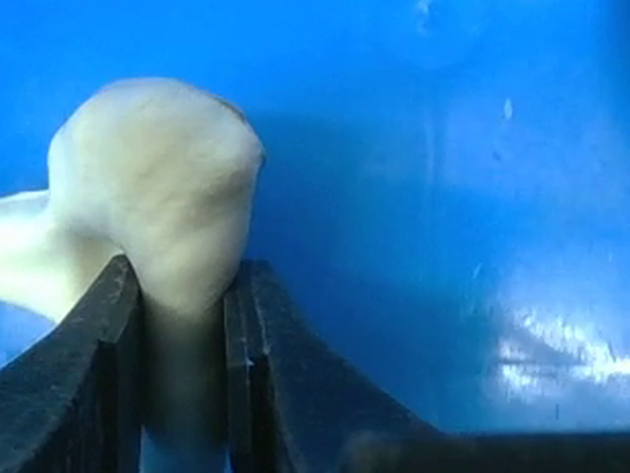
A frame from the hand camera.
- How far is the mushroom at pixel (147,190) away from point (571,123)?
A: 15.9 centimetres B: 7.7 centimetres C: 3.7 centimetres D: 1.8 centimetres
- B
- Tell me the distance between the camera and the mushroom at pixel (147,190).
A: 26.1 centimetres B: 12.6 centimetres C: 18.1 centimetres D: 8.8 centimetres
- B
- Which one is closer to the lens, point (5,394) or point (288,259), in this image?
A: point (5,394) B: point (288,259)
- A
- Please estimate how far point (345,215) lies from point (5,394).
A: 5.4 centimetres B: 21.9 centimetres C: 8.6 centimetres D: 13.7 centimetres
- C
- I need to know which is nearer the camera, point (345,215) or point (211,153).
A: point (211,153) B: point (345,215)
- A
